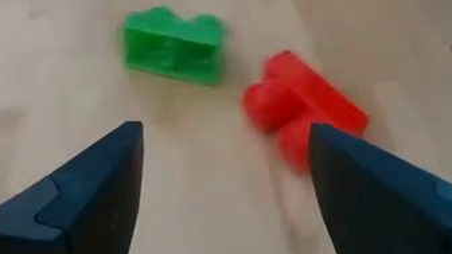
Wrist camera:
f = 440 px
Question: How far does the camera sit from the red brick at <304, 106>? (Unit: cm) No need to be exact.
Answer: 23 centimetres.

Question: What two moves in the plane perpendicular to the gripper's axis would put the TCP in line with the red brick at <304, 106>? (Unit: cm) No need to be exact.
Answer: Right 5 centimetres; down 4 centimetres.

